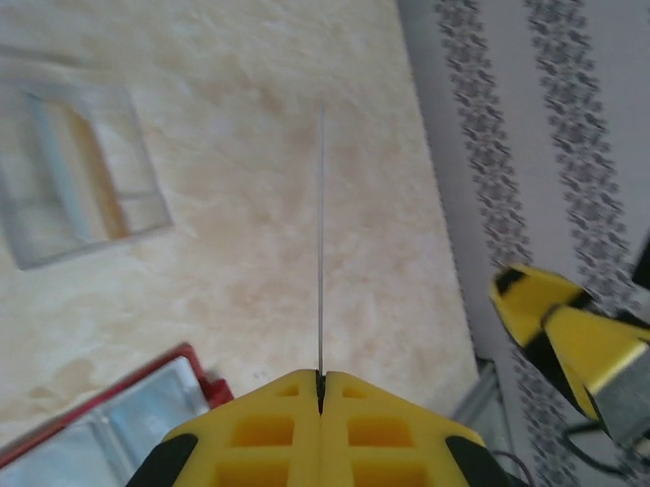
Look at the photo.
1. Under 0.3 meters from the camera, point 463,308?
nope
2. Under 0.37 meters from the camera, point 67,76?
yep
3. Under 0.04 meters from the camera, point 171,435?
nope
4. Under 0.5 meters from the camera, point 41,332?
yep
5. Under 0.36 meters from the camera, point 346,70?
nope
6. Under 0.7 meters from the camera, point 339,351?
yep
